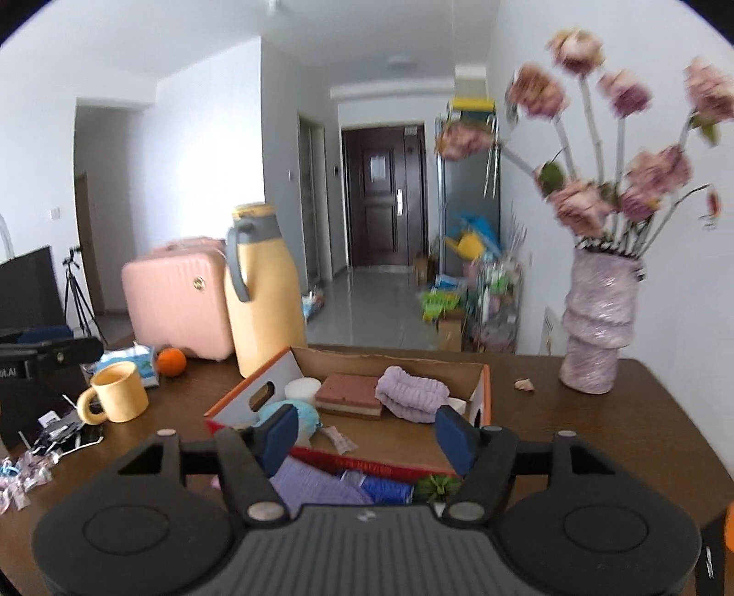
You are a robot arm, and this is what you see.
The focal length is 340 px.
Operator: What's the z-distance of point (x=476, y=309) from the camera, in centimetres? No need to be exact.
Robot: ~218 cm.
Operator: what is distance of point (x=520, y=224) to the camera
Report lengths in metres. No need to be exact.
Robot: ~1.94 m.
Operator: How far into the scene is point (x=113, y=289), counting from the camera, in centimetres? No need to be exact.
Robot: ~338 cm.
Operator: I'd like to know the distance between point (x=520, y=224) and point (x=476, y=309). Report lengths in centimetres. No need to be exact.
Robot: ~64 cm.
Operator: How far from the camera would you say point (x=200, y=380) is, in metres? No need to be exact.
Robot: ~0.59 m.
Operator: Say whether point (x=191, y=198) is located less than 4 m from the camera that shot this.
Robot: Yes.
